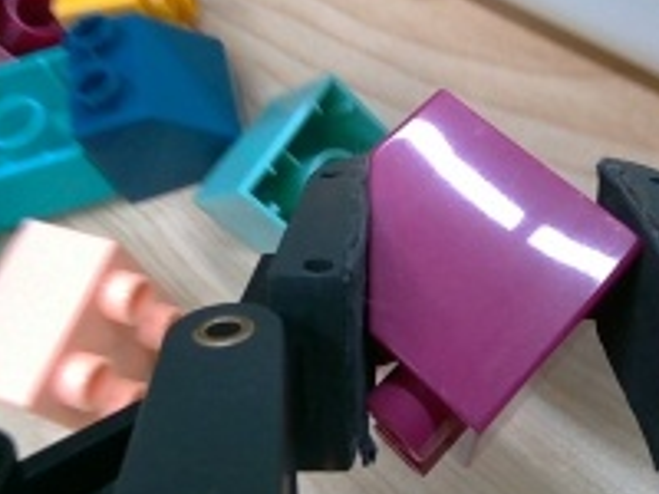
Operator: what is distance of the dark blue brick at (143, 103) to the camera
Give it in m. Round it.
Robot: 0.15 m.
Operator: distance camera the point at (574, 265)
Give it in m. Round it.
Robot: 0.09 m.
Operator: in the picture how much farther away the point at (584, 403) is than the point at (373, 176)
Give it in m. Round it.
Robot: 0.04 m.
Operator: Is the magenta brick at (482, 278) or is the teal brick at (281, 169) the farther one from the camera?
Robot: The teal brick.
Operator: Between the dark blue brick at (143, 103) and the point at (420, 54), what's the distance? Give it in m. Round it.
Robot: 0.07 m.
Operator: Checking: how far is the point at (54, 354) from my camera right now? Give it in m. Round it.
Robot: 0.13 m.
Operator: Determine whether the point at (420, 54) is located at a distance greater than 0.4 m from the camera.
Robot: No.
